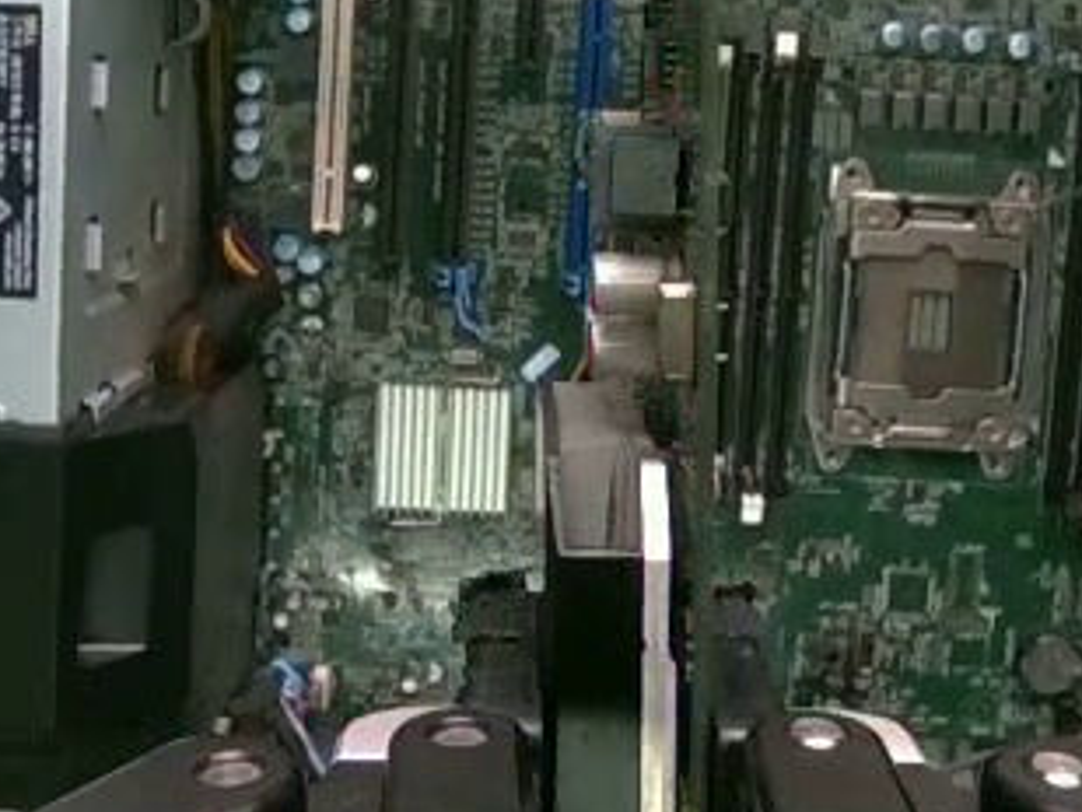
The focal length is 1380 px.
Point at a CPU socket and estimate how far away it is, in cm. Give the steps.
Position in the image: (926, 362)
Opposite edges: (922, 450), (933, 198)
Span in the image = sqrt((933 - 922)^2 + (450 - 198)^2) = 252 px
True span ≈ 8.3 cm
Depth = focal length * true span / span in the image = 1380 * 8.3 / 252 = 45.5 cm
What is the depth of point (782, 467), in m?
0.451
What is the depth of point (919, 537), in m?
0.457
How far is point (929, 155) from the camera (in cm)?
44.7
